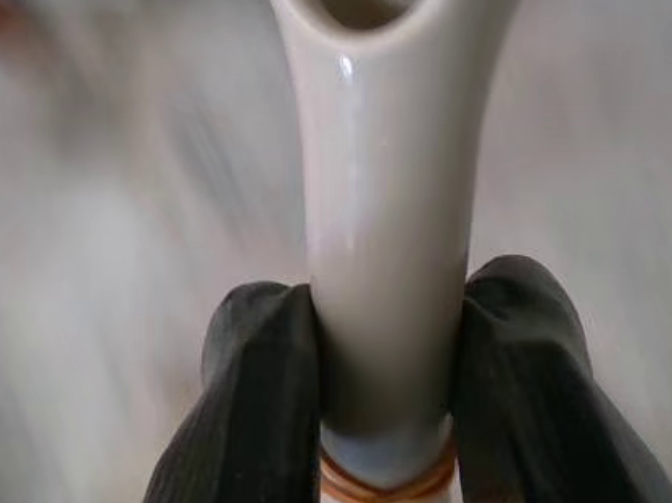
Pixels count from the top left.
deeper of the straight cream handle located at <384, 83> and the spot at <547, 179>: the spot at <547, 179>
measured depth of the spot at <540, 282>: 3.9 in
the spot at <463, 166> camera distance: 3.0 in
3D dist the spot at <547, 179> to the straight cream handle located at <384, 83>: 32.6 in
